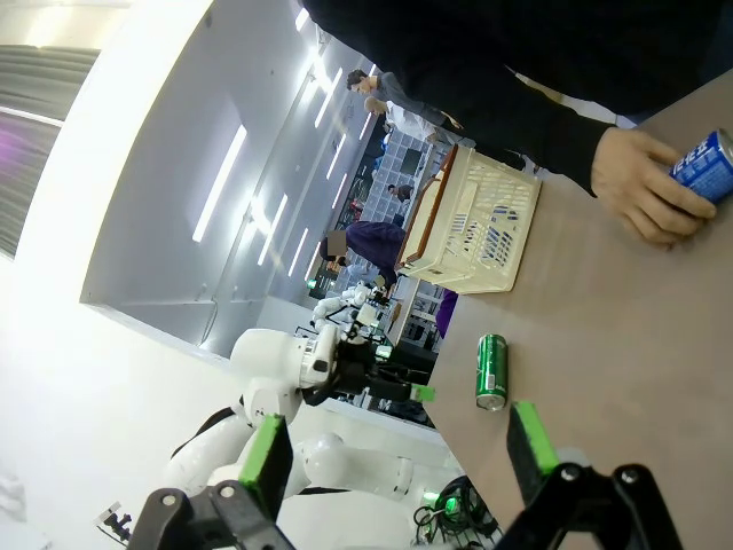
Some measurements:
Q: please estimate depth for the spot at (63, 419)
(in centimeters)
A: 138.0 centimeters
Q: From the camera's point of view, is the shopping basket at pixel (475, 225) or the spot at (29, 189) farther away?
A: The spot at (29, 189)
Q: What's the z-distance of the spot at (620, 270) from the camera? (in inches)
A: 18.5 inches
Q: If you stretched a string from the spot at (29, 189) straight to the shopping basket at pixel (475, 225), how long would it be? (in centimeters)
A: 261.7 centimeters
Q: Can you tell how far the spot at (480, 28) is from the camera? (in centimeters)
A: 46.5 centimeters
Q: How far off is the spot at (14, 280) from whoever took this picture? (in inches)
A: 58.3 inches
